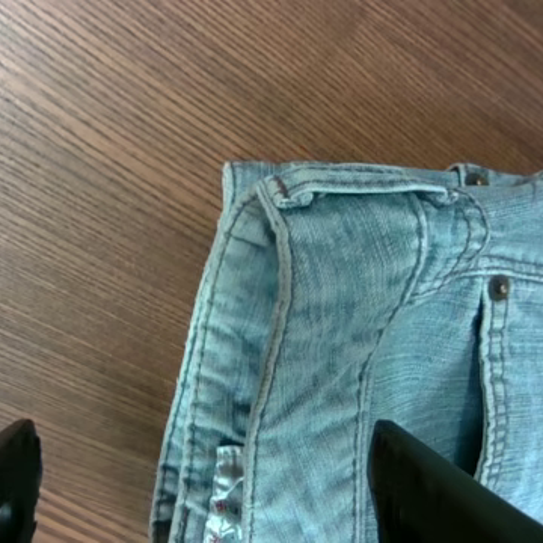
Question: how much to nudge the hand left or right for the denim shorts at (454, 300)
Answer: Probably 0.097 m right.

Question: How far should the end effector advance along its axis to be level with the denim shorts?
Answer: 0.097 m in the pointing direction.

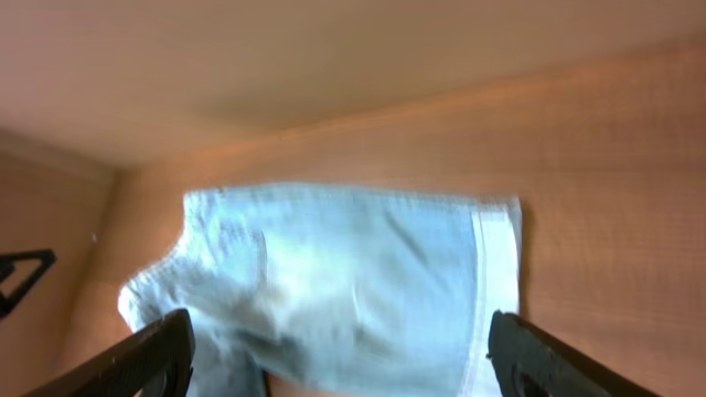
Question: how much to nudge the hand left or right for the denim
Answer: Probably 0.010 m left.

Question: How far should the end effector advance along its axis to be level with the denim?
Answer: 0.253 m in the pointing direction.

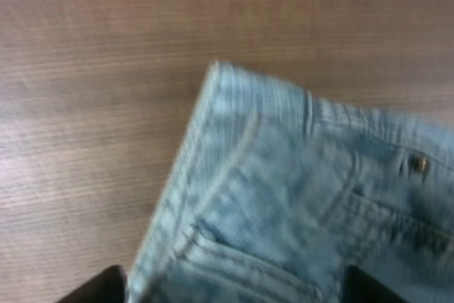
Question: how much to nudge the hand left or right for the denim
Answer: Probably 0.027 m right.

Question: How far should the end effector advance along its axis to be level with the denim?
Answer: 0.036 m in the pointing direction.

